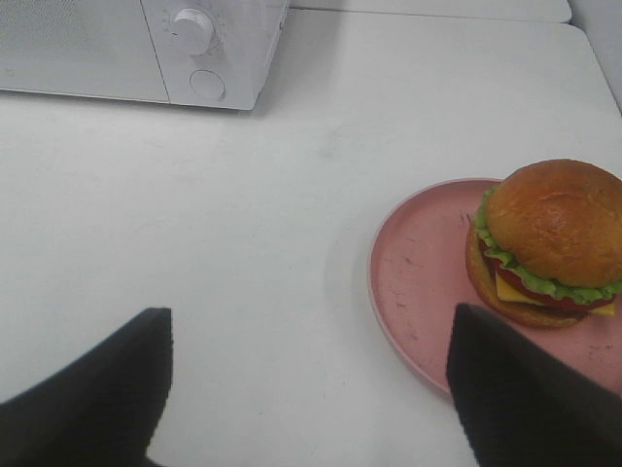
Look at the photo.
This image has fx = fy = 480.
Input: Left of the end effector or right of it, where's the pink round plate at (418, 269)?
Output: Right!
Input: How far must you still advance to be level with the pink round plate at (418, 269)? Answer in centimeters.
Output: The pink round plate at (418, 269): 25.9 cm.
